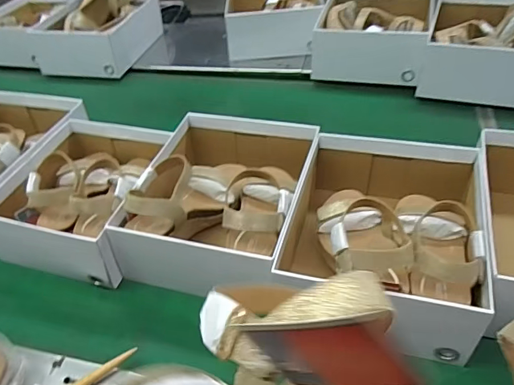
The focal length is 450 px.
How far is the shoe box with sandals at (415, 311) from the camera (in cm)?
61.2
